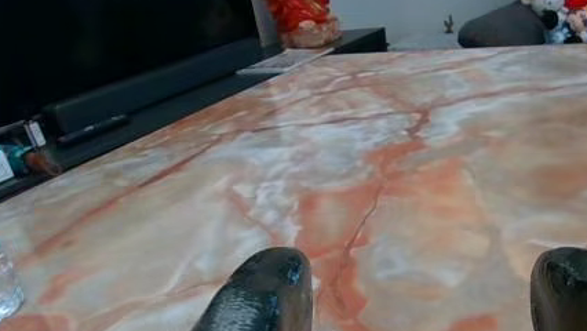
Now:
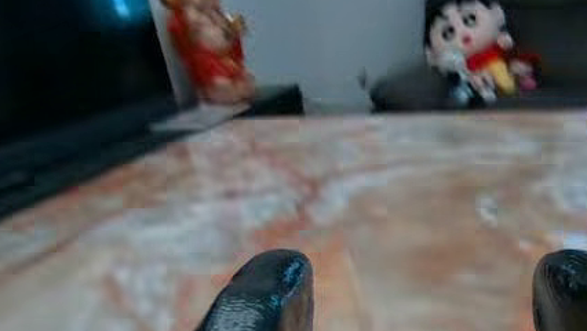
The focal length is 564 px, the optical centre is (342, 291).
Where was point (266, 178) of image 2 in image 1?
[373, 106]
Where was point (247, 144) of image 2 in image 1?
[348, 76]
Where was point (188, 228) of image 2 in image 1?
[300, 150]
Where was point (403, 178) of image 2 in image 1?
[516, 105]
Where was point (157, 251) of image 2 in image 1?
[274, 170]
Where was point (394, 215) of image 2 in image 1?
[511, 138]
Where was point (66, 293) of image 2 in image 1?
[193, 204]
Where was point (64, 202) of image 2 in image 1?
[175, 129]
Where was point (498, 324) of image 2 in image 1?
out of view
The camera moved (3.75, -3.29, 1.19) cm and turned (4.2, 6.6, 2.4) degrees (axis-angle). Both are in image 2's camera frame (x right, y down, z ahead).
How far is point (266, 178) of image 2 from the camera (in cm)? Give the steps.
In image 1: (373, 106)
Lens distortion: small
Corrected for the turn = (373, 106) rotated by (-4.2, -6.6, -2.4) degrees = (301, 151)
Disparity in x = 301 - 266 = 35 px
Pixels from centre = 301 - 342 = -41 px
Depth = (focal length * move right - pixels from centre * move ahead) / disparity = (564 * 3.75 - (-41) * 1.19) / 35 = (2115 - (-48.79)) / 35 = 2163.79 / 35 = 61.8 cm
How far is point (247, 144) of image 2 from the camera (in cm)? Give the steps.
In image 1: (348, 76)
Lens distortion: small
Corrected for the turn = (348, 76) rotated by (-4.2, -6.6, -2.4) degrees = (275, 122)
Disparity in x = 275 - 247 = 28 px
Pixels from centre = 275 - 342 = -67 px
Depth = (focal length * move right - pixels from centre * move ahead) / disparity = (564 * 3.75 - (-67) * 1.19) / 28 = (2115 - (-79.73)) / 28 = 2194.73 / 28 = 78.4 cm
